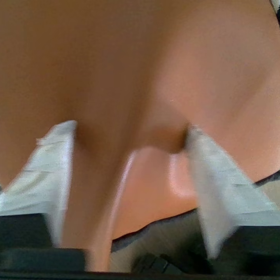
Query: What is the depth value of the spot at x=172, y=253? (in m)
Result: 0.535m
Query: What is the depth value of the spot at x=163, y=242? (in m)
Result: 0.522m
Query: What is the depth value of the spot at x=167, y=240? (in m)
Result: 0.529m
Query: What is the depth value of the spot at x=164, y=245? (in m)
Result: 0.523m
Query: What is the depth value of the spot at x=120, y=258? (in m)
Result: 0.465m
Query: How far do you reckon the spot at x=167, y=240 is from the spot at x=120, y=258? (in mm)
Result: 112mm
